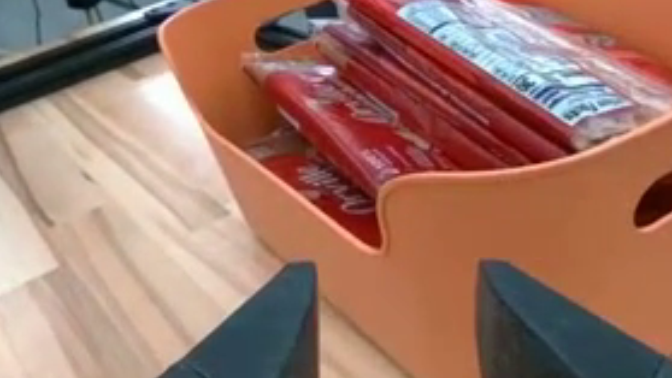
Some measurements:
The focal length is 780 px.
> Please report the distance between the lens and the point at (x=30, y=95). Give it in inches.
It's about 27.5 inches away.
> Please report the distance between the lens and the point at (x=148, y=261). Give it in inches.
It's about 17.0 inches away.
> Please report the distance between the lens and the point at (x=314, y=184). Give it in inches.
It's about 14.5 inches away.
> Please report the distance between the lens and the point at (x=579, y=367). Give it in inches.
It's about 2.9 inches away.
